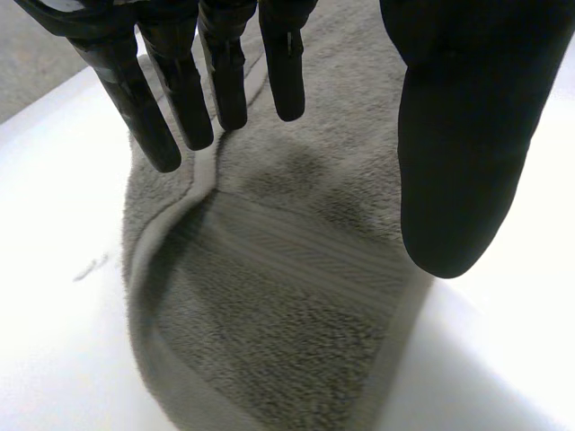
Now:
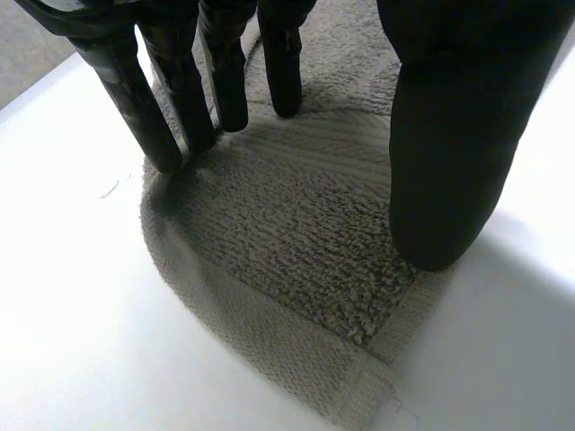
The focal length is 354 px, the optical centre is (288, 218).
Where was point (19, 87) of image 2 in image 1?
out of view
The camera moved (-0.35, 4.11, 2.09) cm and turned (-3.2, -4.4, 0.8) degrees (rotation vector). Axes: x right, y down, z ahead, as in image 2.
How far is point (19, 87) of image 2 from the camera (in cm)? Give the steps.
Match in image 1: out of view, so can't triangulate
Depth by eye: about 62.1 cm
